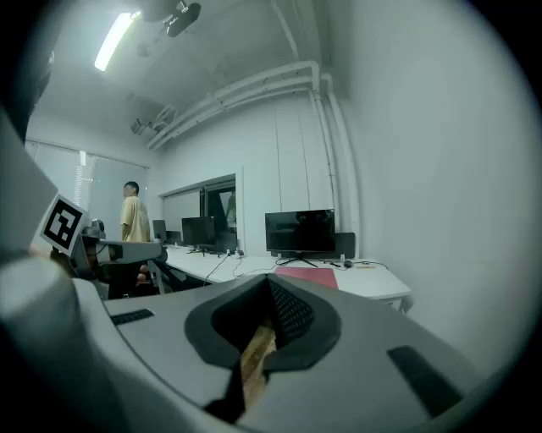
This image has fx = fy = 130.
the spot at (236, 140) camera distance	5.4 ft.
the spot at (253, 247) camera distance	4.9 ft.
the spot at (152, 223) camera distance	7.7 ft.
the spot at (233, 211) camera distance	6.1 ft.
